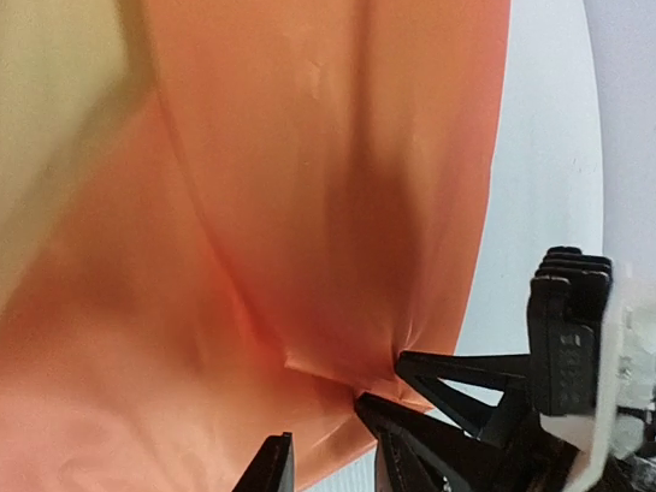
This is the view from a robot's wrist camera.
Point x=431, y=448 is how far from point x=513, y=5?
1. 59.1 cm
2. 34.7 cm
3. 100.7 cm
2.

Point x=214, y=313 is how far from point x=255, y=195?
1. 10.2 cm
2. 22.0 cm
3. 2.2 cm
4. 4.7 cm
4.

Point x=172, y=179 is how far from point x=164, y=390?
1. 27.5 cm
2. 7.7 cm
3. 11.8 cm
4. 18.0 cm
2.

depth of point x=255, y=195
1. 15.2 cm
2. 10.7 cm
1.

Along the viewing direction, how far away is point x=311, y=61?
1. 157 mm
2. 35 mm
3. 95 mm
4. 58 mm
1.

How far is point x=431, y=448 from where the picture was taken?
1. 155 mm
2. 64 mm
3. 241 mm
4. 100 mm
1.

